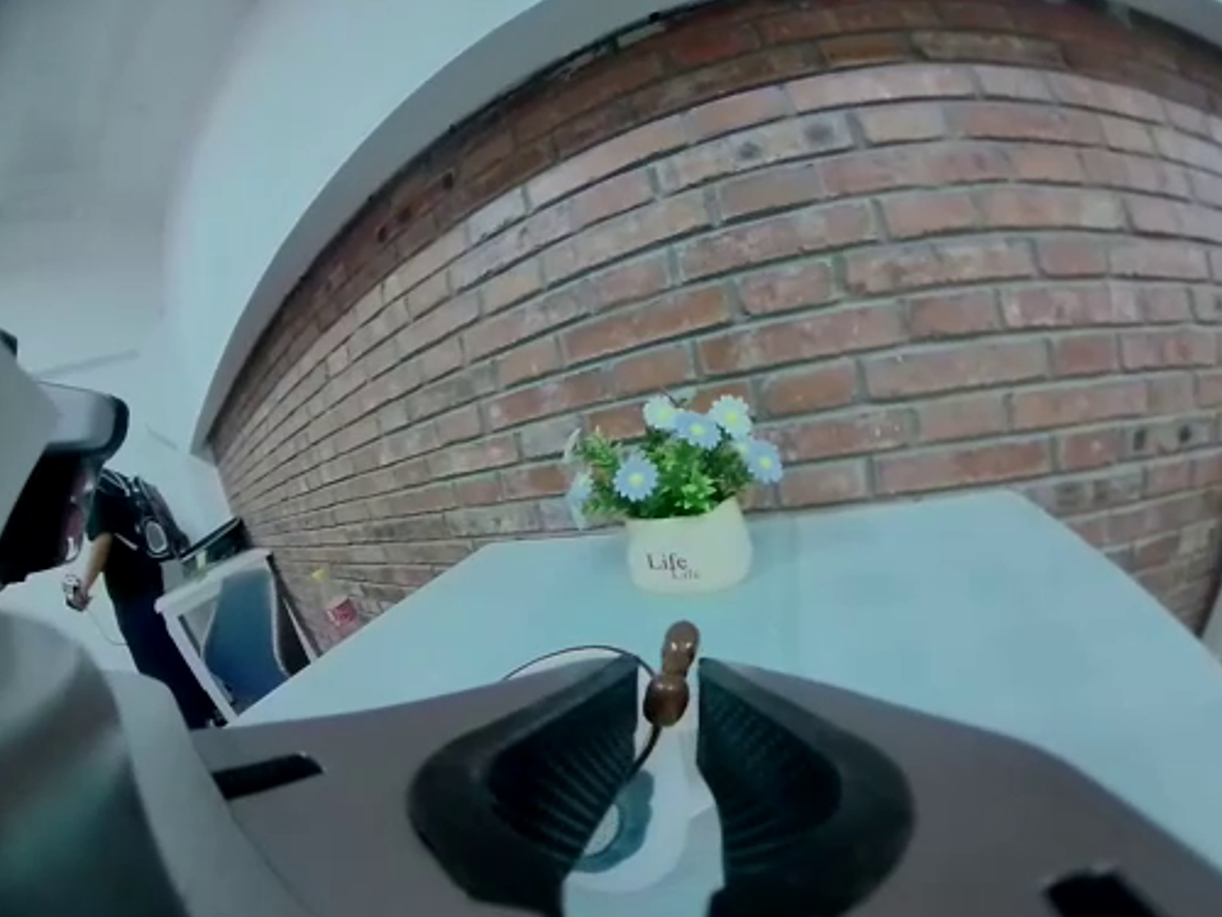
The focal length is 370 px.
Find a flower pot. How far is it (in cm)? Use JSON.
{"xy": [675, 553], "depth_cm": 32.5}
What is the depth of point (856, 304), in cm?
35.7
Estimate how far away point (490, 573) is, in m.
0.501
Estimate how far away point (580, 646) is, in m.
0.308
